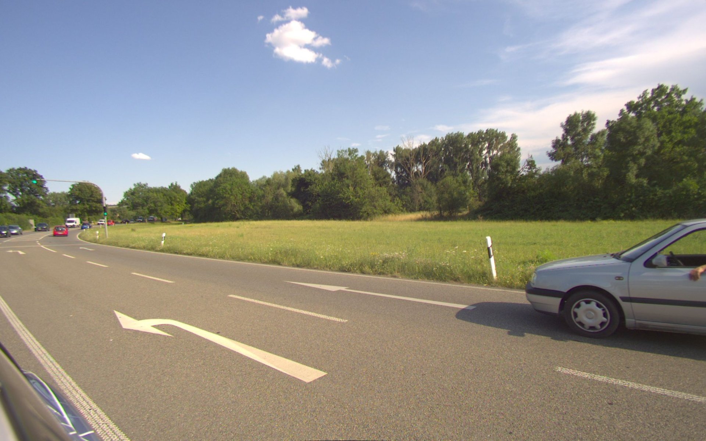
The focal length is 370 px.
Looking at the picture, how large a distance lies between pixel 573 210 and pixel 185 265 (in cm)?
3653

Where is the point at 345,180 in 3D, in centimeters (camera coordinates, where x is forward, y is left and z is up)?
(6486, 28, 658)

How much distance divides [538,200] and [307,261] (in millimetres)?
35500

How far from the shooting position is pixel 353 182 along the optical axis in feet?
221

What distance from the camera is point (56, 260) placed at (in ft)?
57.2

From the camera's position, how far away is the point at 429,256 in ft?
38.6

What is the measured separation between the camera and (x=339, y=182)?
75.6 m

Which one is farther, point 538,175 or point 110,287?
point 538,175

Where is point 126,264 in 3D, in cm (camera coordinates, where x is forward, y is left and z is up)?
(1487, 898, -178)

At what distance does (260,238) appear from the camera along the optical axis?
24.2 meters

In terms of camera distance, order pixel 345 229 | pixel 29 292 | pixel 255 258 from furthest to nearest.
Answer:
pixel 345 229
pixel 255 258
pixel 29 292

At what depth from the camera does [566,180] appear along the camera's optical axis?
37.1 m

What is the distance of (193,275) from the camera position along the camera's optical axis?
35.8ft

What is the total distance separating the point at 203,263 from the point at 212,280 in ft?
16.8

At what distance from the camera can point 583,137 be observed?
39.8 m

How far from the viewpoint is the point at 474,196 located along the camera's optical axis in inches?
2589

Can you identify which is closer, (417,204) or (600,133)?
(600,133)

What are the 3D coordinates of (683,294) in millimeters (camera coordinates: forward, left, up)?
(3902, -3575, -780)

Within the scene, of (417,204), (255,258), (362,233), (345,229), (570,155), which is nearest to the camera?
(255,258)

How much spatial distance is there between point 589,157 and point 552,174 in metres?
6.99

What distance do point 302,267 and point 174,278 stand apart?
12.5 feet

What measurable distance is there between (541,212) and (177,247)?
35.8 meters

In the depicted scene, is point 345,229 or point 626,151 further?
point 626,151
